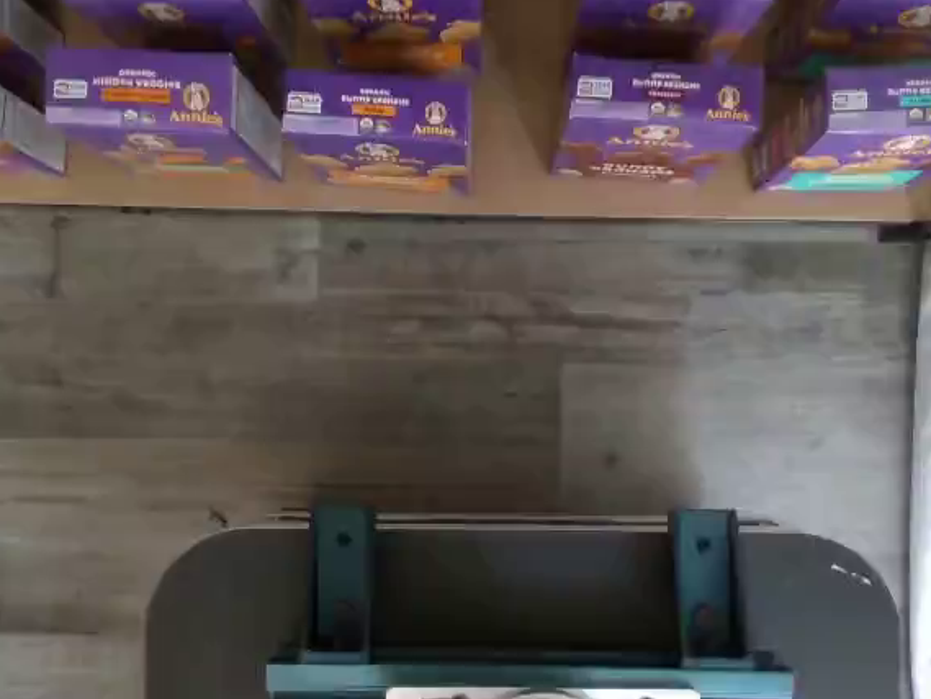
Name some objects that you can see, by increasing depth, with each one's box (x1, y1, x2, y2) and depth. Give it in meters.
- purple snack box: [283, 70, 471, 193], 0.715 m
- purple snack box: [555, 54, 762, 183], 0.716 m
- purple snack box: [46, 49, 281, 177], 0.717 m

